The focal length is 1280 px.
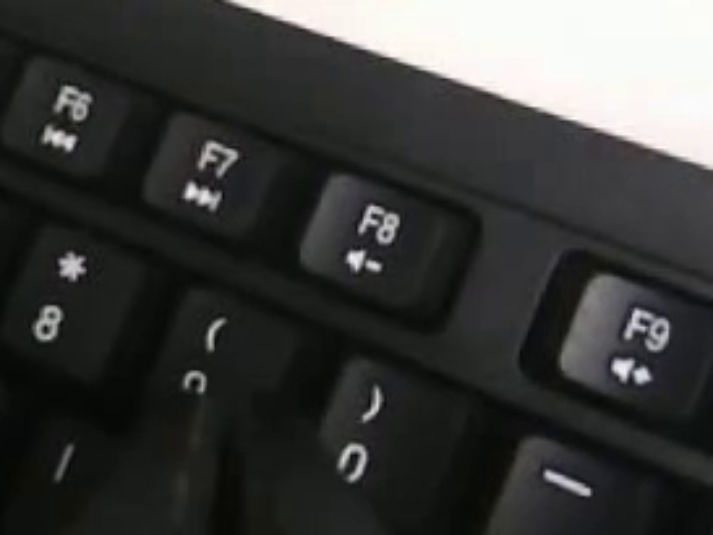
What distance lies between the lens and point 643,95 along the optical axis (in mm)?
160

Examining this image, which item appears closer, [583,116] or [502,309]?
[502,309]

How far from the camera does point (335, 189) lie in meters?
0.14

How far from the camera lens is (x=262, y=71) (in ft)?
0.48

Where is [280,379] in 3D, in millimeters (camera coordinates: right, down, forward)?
(-8, 12, 139)

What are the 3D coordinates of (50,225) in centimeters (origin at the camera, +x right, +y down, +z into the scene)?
(-3.5, -0.5, 14.5)

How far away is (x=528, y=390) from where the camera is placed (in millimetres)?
137

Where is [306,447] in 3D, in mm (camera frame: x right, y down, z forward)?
(-4, 14, 105)

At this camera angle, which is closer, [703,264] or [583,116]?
[703,264]

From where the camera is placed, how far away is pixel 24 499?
142 mm

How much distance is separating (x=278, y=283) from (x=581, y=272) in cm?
3.2

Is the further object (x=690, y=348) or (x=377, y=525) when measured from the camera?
(x=690, y=348)

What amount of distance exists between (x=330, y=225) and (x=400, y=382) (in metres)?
0.02

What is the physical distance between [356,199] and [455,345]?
0.02 m

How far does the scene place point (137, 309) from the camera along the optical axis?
0.14m

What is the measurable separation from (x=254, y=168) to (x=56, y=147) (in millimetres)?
24

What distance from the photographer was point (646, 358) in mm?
133

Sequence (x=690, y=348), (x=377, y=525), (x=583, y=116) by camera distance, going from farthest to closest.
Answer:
(x=583, y=116), (x=690, y=348), (x=377, y=525)

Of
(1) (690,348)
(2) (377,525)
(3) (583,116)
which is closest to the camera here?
(2) (377,525)

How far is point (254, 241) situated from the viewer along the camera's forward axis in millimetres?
141

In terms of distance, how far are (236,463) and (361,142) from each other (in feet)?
0.17

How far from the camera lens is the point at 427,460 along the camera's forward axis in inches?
5.33

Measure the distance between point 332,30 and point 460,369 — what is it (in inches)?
2.03
